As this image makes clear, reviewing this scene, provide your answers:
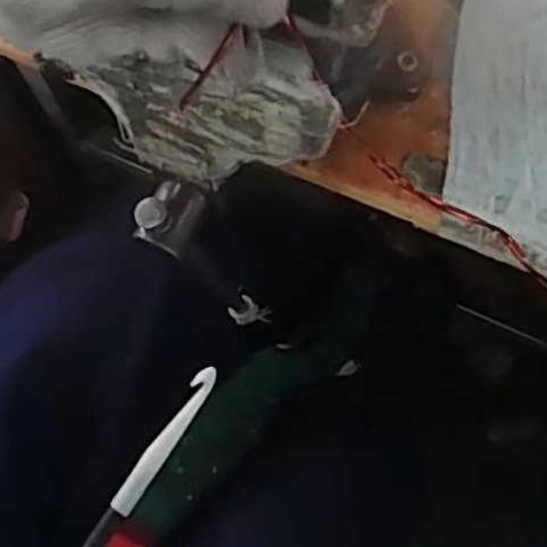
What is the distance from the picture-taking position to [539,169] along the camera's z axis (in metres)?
0.384

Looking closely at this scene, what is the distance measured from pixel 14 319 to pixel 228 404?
0.686m

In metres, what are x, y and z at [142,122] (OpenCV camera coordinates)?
(-0.050, -0.058, 0.278)

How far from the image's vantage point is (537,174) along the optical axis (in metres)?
0.383

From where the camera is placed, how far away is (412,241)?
3.185ft

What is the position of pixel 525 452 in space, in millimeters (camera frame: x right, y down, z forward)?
(350, 241, 1086)

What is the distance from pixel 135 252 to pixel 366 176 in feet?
0.536

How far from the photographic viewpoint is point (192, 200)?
1.042 feet

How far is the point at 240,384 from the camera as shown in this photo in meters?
1.157

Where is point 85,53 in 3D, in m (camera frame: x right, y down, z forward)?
(-0.062, -0.072, 0.235)

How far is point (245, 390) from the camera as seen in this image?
115.6 cm

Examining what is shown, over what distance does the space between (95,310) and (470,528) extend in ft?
2.541

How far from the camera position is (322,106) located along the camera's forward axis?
10.20 inches

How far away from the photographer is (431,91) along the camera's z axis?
40.0cm

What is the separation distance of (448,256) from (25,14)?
2.700ft

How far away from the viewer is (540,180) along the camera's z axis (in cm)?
38.3
